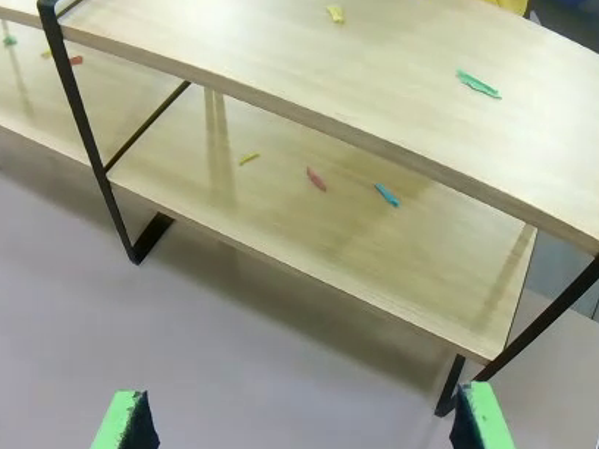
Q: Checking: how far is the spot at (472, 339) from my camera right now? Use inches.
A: 16.4 inches
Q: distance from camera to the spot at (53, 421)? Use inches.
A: 19.9 inches
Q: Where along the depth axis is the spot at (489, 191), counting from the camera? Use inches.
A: 11.0 inches
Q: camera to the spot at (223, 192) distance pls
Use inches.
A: 19.1 inches
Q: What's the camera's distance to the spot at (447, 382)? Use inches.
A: 21.9 inches
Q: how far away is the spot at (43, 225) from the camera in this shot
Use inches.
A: 25.4 inches
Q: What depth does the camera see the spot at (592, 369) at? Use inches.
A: 22.6 inches
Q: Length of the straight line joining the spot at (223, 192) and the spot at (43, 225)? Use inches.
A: 12.3 inches
